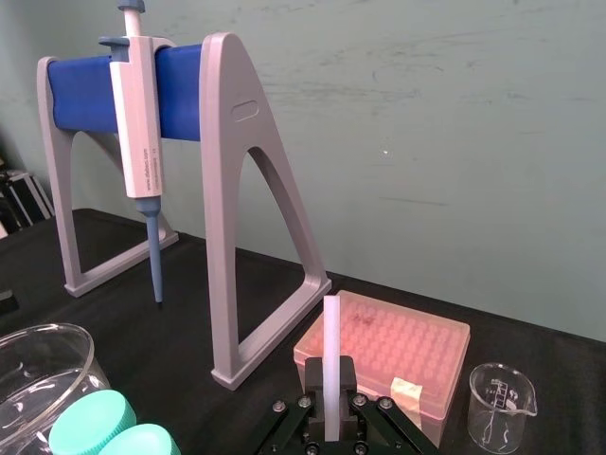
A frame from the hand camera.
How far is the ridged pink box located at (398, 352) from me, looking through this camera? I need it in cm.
Roughly 28.0cm.
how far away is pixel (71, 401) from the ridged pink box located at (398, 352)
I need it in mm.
Straight line: 211mm.
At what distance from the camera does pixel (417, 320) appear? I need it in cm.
Around 30.4cm.
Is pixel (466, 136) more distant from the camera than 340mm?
yes
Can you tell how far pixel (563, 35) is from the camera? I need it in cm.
About 45.1cm.
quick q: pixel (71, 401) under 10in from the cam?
yes
